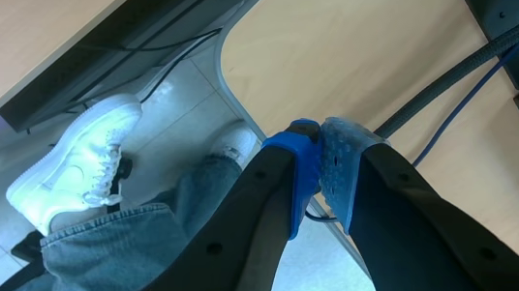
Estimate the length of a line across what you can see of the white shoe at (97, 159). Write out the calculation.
Real size ≈ 26.7 cm
Edges: (34, 224), (141, 115)
Size in pixels = √((141 − 34)² + (224 − 115)²) = 153 px
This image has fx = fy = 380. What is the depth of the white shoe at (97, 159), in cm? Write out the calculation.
Distance from the camera = focal length × real size ÷ size in pixels = 380 × 26.7 ÷ 153 = 66.3 cm
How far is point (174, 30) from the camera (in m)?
0.668
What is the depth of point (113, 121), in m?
0.663
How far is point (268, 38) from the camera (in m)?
0.370
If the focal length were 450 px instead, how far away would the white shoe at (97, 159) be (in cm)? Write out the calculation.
Distance from the camera = focal length × real size ÷ size in pixels = 450 × 26.7 ÷ 153 = 78.5 cm
